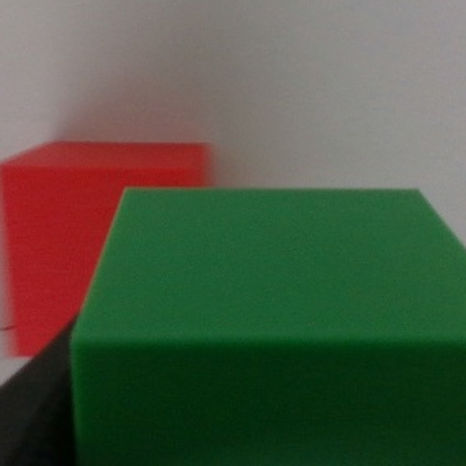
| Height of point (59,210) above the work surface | 0.055 meters |
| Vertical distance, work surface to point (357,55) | 0.000 meters |
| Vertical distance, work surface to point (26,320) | 0.052 meters |
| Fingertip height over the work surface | 0.113 meters |
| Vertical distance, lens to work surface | 0.227 meters |
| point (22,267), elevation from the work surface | 0.053 meters |
